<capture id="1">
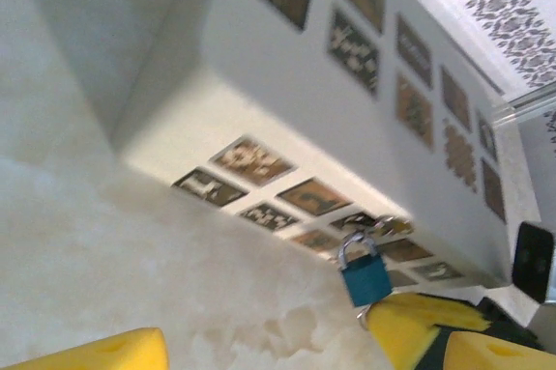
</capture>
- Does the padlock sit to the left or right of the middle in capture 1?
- right
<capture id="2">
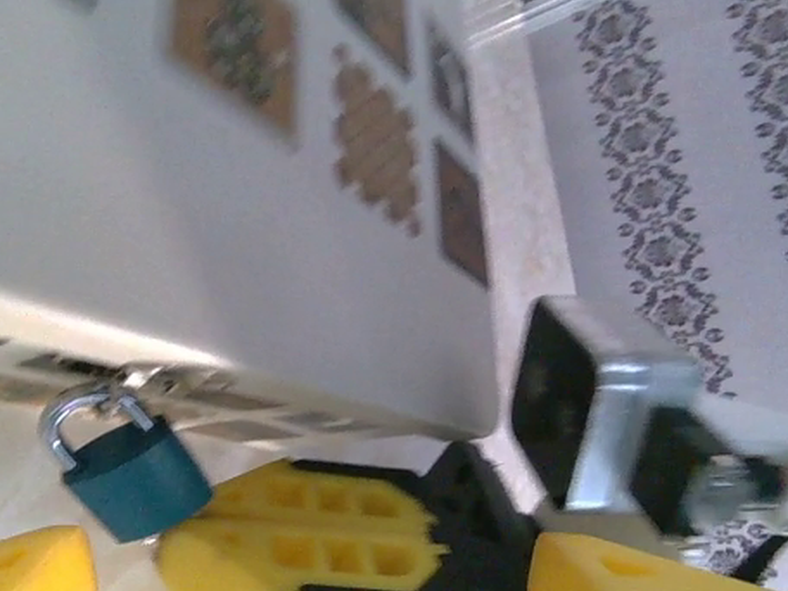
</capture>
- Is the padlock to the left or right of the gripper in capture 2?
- left
